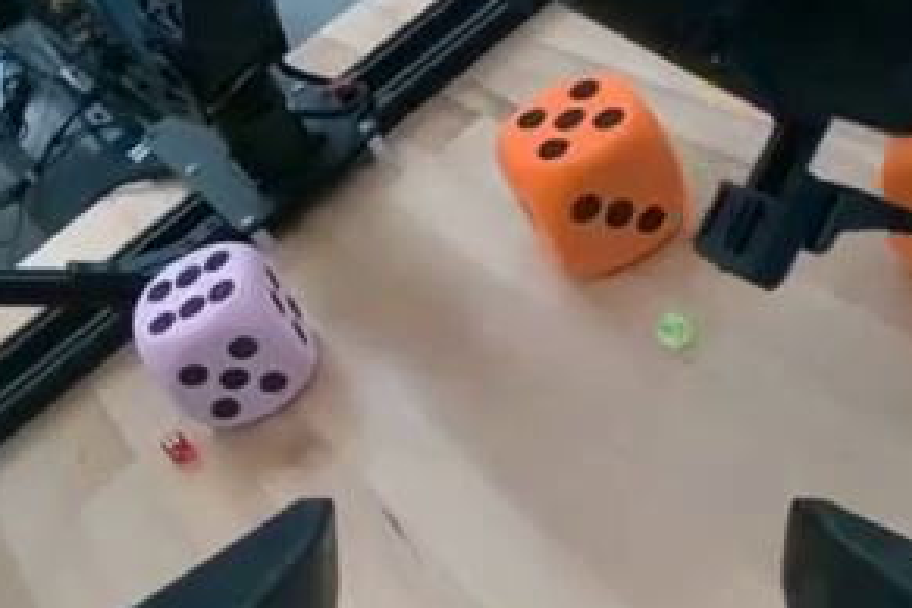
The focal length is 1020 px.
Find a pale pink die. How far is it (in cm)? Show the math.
Location: (220, 330)
Opposite edges: (172, 263), (275, 413)
Span in pixels = sqrt((275 - 172)^2 + (413 - 263)^2) = 182 px
Real span ≈ 10.6 cm
Depth = focal length * real span / span in pixels = 1020 * 10.6 / 182 = 59.4 cm
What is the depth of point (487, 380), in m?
0.563
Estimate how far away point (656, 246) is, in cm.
57.1
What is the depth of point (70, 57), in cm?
258.7
